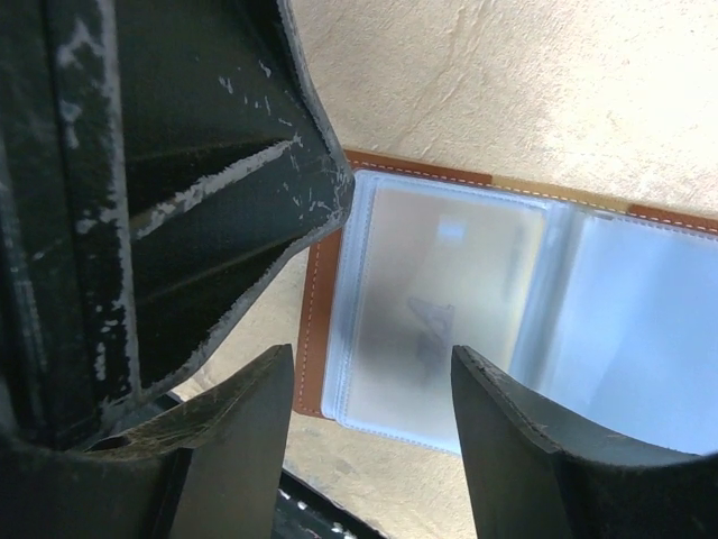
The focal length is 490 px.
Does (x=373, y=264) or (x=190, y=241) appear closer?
(x=190, y=241)

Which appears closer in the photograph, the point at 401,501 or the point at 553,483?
the point at 553,483

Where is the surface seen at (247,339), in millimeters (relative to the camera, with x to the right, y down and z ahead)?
(-45, 28, 199)

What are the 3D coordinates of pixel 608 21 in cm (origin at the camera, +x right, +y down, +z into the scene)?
(7.4, -7.3, 14.0)

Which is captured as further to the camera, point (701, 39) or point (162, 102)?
point (701, 39)

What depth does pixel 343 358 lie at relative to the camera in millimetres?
180

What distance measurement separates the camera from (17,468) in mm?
39

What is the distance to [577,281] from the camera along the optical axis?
151 millimetres

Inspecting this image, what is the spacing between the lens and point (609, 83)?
14.4cm

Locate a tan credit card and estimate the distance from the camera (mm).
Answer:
[444,298], 166 mm

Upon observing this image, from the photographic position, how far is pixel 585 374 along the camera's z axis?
155 millimetres

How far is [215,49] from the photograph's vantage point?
71 millimetres

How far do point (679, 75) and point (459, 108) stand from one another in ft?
0.211

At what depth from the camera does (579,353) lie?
0.155 meters

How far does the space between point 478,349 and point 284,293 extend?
0.248 feet

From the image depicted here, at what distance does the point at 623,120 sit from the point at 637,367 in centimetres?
7.7

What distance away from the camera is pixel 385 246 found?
0.548 feet

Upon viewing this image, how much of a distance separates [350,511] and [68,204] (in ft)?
0.646
